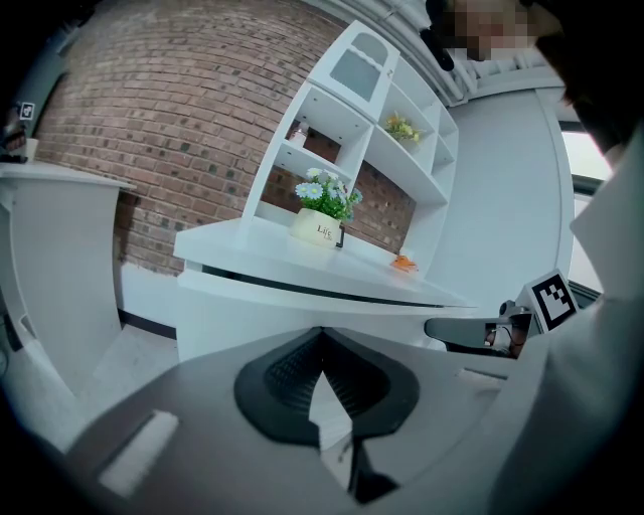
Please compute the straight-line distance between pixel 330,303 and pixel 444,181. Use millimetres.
1179

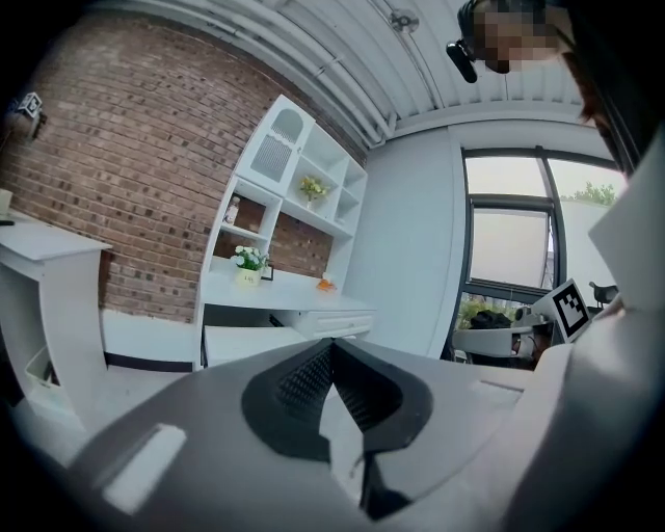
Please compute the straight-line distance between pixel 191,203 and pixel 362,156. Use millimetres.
1943

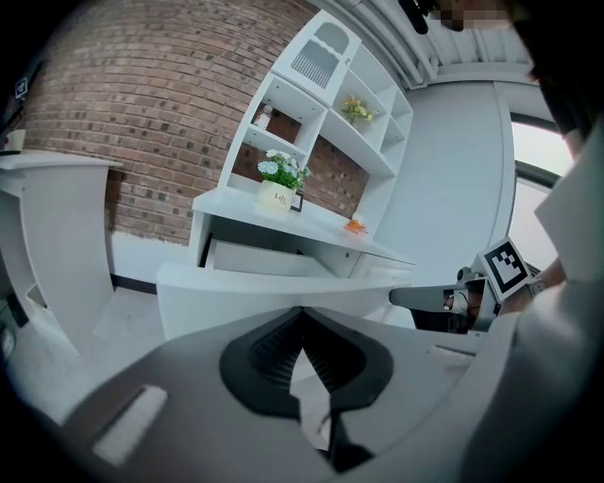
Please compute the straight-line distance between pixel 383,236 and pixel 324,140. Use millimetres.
917

